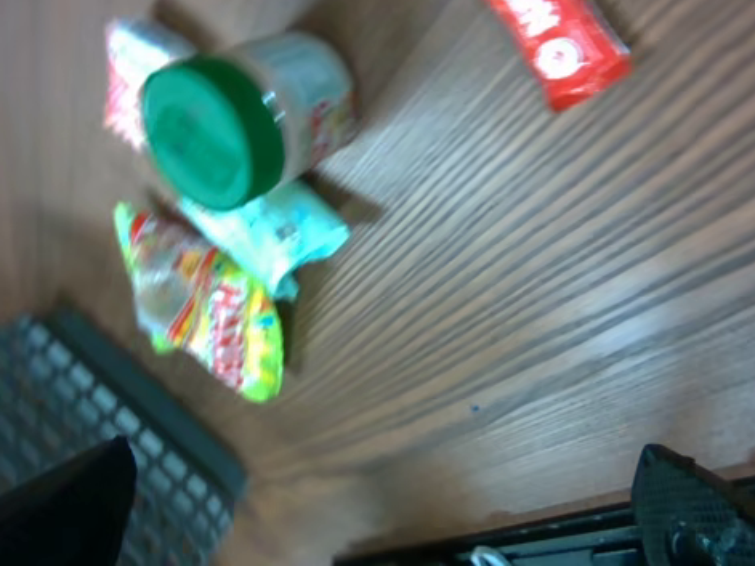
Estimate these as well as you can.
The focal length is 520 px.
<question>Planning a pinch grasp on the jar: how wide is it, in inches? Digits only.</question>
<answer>2.3</answer>
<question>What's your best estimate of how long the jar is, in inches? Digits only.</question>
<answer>3.9</answer>
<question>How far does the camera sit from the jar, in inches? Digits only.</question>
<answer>8.2</answer>
